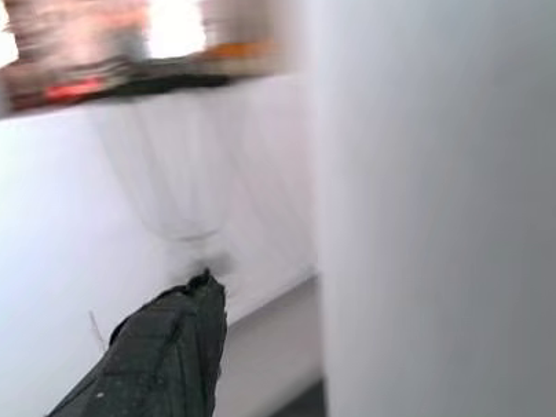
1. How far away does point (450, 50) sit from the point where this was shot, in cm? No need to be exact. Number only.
5
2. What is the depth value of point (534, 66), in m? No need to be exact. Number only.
0.05
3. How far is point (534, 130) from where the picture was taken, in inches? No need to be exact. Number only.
2
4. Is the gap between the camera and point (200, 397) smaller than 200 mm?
yep
